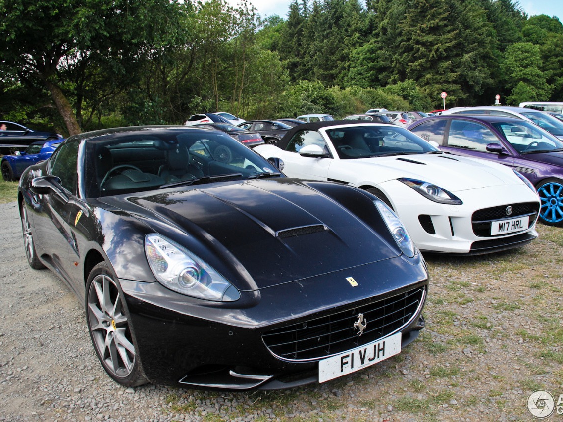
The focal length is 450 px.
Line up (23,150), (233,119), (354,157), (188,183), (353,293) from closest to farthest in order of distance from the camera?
(353,293), (188,183), (354,157), (23,150), (233,119)

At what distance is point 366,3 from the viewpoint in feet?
238

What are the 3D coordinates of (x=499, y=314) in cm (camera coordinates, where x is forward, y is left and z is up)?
(311, -152, -73)

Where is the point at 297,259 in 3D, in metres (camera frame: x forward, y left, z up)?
(2.20, -0.08, -0.24)

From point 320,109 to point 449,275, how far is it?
32.6m

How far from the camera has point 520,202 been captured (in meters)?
4.18

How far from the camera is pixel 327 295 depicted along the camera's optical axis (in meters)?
2.03

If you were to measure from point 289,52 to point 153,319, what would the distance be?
72246 mm

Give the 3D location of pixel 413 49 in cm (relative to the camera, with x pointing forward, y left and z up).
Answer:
(5592, -1650, 2022)

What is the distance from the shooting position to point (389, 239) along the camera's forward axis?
2.58 metres

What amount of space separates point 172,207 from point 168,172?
25.9 inches

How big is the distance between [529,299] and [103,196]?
3.13 metres

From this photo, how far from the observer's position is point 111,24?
18035 millimetres

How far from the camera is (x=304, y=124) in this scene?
20.2ft

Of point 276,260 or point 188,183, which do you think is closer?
point 276,260

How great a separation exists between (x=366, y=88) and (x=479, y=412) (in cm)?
4634

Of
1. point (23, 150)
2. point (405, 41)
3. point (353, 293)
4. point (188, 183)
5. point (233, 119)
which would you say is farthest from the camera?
point (405, 41)

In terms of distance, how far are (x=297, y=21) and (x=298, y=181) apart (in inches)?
2862

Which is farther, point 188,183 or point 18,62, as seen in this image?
point 18,62

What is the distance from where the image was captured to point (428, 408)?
210 cm

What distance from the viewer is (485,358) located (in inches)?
99.9

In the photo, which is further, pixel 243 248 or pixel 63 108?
pixel 63 108

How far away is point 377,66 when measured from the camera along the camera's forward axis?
58.7 m
